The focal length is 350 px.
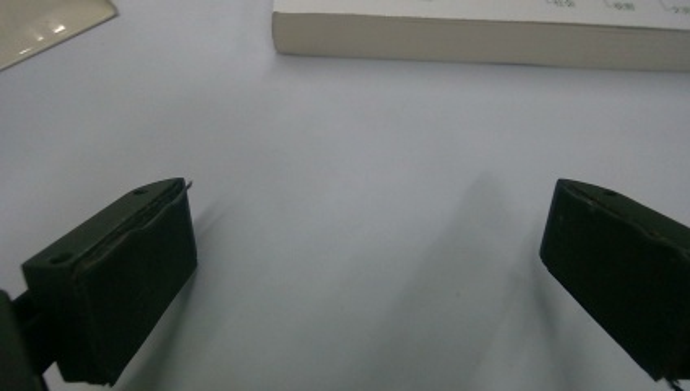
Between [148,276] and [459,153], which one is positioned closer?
[148,276]

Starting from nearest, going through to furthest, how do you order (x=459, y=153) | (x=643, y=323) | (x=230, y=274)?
(x=643, y=323) → (x=230, y=274) → (x=459, y=153)

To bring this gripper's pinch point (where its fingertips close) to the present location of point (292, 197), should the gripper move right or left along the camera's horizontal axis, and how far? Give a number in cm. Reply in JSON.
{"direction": "left", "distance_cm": 2.5}

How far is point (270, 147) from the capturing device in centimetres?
11.1

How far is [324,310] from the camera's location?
0.307 ft

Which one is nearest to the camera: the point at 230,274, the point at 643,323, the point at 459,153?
the point at 643,323

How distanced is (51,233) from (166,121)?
0.146ft

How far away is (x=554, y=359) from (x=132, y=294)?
4.03 inches

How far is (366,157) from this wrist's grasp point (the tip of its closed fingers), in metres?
0.014

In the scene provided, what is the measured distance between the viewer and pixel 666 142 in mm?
127

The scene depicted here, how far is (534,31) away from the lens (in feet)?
0.401

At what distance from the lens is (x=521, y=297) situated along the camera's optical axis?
10.0cm

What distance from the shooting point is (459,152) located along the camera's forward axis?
0.117m

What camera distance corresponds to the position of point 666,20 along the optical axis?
0.416 feet

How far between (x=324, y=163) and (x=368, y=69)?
4.2 cm

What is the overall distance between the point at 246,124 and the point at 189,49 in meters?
0.038

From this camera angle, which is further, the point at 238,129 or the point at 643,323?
the point at 238,129

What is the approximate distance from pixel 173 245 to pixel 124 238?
1.4cm

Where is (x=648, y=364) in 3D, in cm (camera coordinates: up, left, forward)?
(-3.0, -5.5, 6.3)

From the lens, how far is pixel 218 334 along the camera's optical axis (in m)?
0.089

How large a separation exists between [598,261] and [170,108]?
12.3cm

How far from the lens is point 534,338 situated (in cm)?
9.5

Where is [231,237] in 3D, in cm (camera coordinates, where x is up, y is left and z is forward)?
(-1.2, 3.2, 9.9)

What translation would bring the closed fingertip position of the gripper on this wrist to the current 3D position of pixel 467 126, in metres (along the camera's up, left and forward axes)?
(0.026, -0.033, 0.009)

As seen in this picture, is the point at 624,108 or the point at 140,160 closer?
the point at 140,160

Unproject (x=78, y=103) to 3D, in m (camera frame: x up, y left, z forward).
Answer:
(0.029, 0.085, 0.112)

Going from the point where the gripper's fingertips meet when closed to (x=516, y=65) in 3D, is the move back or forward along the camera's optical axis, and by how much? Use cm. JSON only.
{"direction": "forward", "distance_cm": 2.3}
